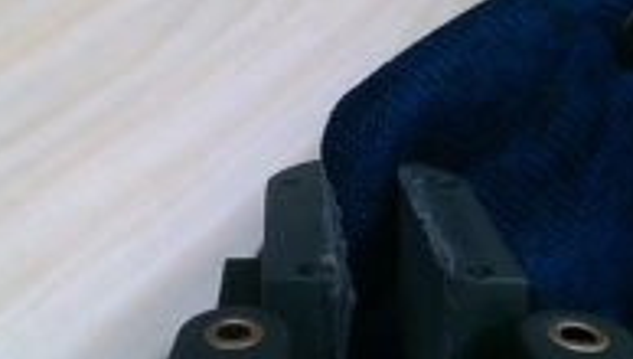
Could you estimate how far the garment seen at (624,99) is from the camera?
About 13.5 centimeters from the camera.
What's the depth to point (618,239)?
It's roughly 14.5 centimeters from the lens.
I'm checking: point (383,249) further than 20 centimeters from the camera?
No.
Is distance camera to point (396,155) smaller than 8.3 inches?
Yes.
